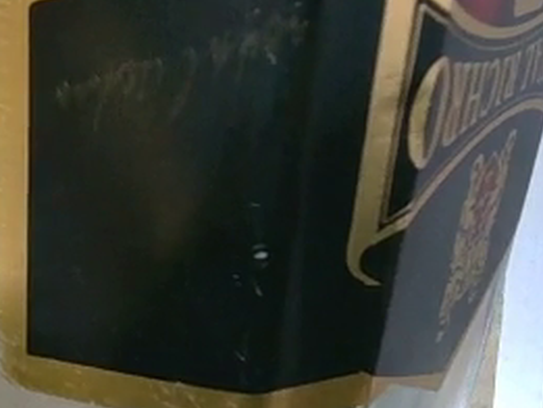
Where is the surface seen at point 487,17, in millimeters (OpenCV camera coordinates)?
(16, -14, 72)

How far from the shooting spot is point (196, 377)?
0.242 ft

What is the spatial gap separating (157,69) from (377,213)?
2.0cm

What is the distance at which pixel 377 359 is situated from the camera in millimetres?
74

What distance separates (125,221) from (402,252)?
23 millimetres

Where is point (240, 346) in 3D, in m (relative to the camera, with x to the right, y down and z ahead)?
(-0.003, 0.011, 0.071)

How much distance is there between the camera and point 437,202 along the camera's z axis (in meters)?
0.074

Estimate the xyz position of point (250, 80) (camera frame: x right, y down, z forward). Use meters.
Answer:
(-0.002, -0.009, 0.068)

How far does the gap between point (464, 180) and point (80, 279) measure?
33 mm

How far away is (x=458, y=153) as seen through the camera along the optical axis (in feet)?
0.245

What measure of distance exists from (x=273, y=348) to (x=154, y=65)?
0.024 meters

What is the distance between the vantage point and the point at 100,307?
0.254 ft

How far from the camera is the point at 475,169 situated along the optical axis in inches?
3.06

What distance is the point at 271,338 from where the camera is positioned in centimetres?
7.1

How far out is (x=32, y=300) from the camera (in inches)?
3.19

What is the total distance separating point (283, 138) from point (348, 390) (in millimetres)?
21

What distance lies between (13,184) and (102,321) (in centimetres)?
1.5

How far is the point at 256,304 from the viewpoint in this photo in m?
0.071
